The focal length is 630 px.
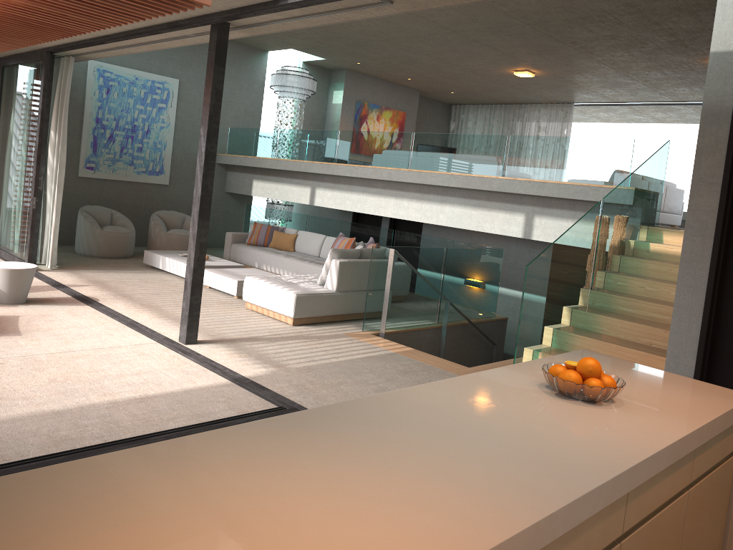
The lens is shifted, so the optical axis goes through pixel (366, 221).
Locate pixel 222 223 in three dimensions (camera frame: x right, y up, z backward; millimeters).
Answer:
(-3035, -25, -13379)

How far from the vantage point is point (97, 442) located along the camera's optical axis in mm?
3641

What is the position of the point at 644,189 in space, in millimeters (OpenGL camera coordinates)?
(3083, 360, -7012)

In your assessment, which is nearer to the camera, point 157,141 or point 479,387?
point 479,387

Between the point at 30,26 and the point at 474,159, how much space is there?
18.2ft

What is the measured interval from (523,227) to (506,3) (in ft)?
9.93

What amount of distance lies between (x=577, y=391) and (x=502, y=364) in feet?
13.6

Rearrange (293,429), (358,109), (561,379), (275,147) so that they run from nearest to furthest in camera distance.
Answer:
(293,429) < (561,379) < (275,147) < (358,109)

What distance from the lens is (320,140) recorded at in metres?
11.1

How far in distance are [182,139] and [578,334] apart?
29.9ft

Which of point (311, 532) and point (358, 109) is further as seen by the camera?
point (358, 109)

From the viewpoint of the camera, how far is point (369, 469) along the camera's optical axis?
1619 mm

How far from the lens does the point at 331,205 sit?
36.0 feet

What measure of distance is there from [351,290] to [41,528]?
20.9 ft

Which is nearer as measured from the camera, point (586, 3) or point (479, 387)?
point (479, 387)

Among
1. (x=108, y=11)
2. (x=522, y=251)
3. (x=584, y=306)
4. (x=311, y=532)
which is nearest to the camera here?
(x=311, y=532)

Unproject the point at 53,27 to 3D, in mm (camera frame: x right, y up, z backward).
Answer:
(-2924, 1814, -5907)

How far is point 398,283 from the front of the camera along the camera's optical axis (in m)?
7.51

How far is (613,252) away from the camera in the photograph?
21.8ft

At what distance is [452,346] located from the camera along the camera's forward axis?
8257mm

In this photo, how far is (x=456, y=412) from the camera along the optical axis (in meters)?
2.13

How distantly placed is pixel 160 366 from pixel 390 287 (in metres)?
3.02

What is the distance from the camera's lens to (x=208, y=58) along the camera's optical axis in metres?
5.72
